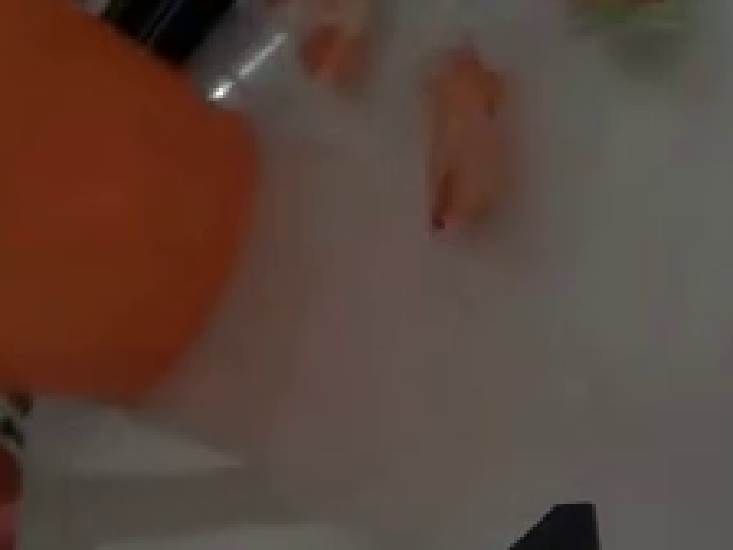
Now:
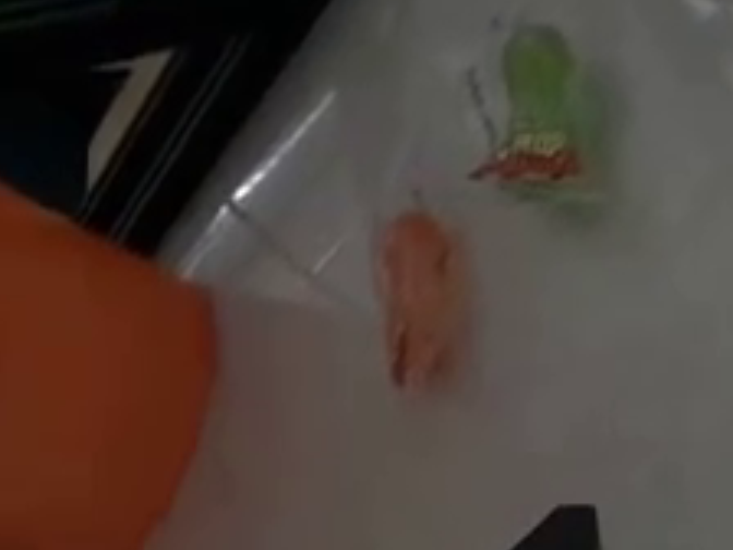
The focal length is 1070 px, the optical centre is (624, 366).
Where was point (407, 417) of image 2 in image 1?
[443, 262]
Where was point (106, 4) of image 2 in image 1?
out of view
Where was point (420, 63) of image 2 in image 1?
out of view
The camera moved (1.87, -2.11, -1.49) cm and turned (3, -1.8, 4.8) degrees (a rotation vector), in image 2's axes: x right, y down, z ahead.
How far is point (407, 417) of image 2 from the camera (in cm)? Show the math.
Match in image 1: (443, 262)
Lens distortion: small
Without the rotation = (443, 262) rotated by (-3, 1.8, -4.8) degrees = (472, 333)
Shift in y = 333 - 417 = -84 px
Pixels from centre = 333 - 366 = -33 px
Depth = (focal length * move down - pixels from centre * move ahead) / shift = (1070 * (-2.11) - (-33) * (-1.49)) / (-84) = (-2257.7 - 49.17) / (-84) = -2306.87 / (-84) = 27.5 cm
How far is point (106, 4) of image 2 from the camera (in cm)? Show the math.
Match in image 1: out of view, so can't triangulate
Depth ≈ 37.3 cm
